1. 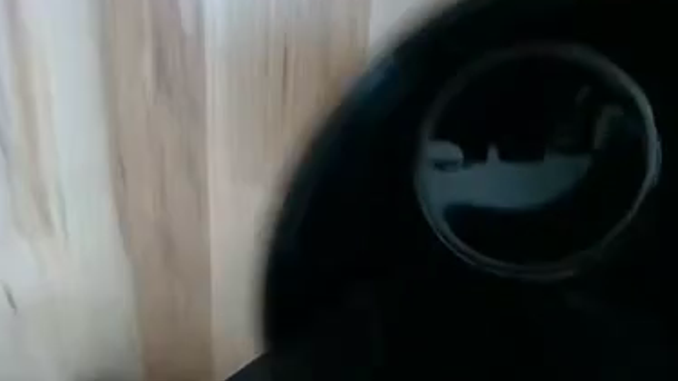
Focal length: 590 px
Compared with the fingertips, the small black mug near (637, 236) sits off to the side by 5.1cm right.
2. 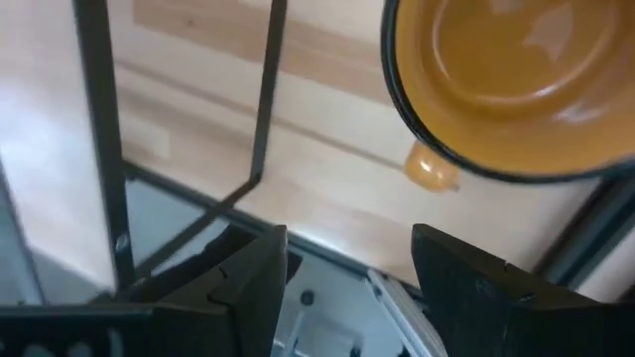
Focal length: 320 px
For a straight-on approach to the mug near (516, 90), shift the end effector 10.9cm right and 3.8cm up.
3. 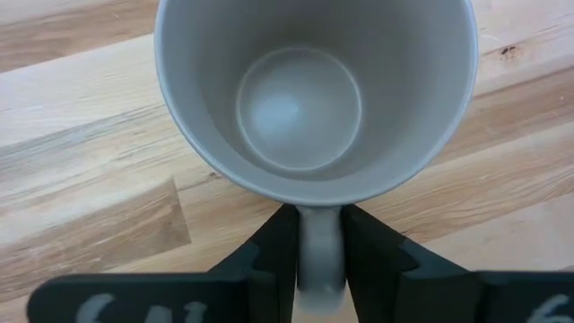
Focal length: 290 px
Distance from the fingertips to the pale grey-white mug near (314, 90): 6.6cm.
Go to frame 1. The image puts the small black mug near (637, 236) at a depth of 15.6cm.
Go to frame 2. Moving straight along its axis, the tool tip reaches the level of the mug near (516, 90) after 10.4cm.
